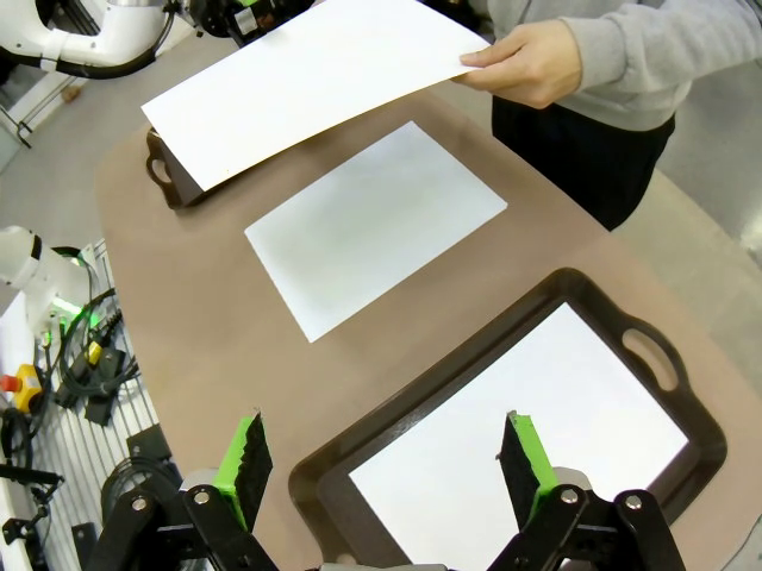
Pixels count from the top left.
From the viewpoint of this photo, the paper @ (400, 202) is 553 mm away.
Tip to tip, the paper @ (400, 202) measures about 295 mm.
